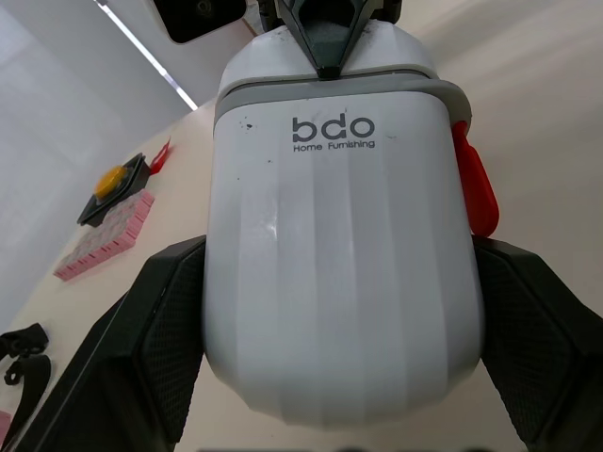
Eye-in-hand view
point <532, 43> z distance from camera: 9.3 in
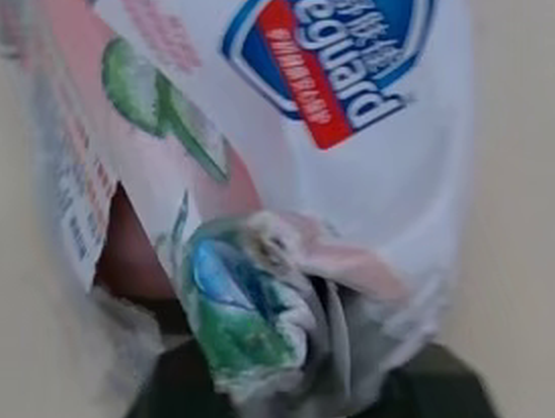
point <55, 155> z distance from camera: 4.1 in
